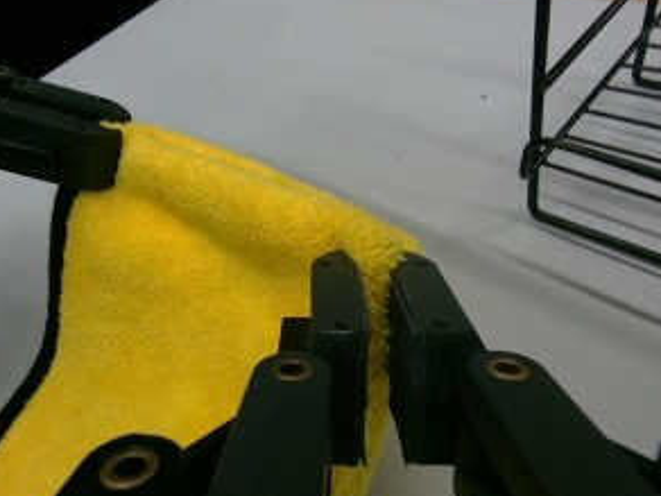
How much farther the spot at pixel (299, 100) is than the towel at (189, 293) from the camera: 0.170 m.
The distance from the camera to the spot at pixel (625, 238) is 0.203 m.
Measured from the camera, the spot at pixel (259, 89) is 0.351 m away.
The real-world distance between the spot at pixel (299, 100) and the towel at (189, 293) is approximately 0.205 m.
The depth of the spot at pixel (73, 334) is 0.183 m.
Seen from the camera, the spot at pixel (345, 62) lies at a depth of 0.345 m.
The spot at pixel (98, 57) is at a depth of 0.462 m.
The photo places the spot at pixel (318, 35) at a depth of 0.381 m.
